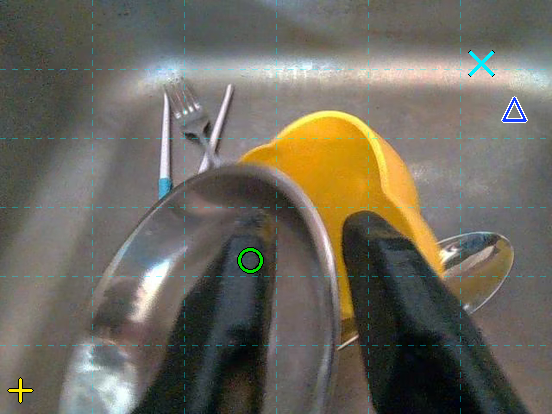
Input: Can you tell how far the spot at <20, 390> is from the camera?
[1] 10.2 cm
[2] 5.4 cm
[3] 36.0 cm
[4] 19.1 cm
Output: [4] 19.1 cm
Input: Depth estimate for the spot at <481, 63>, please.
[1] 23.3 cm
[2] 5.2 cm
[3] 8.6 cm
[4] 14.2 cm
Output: [1] 23.3 cm
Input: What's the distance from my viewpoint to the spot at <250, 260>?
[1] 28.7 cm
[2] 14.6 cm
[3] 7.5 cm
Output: [3] 7.5 cm
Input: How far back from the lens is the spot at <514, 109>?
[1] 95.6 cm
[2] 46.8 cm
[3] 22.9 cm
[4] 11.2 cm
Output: [3] 22.9 cm
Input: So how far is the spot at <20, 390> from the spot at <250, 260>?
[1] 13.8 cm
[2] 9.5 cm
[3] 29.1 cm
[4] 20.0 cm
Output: [4] 20.0 cm
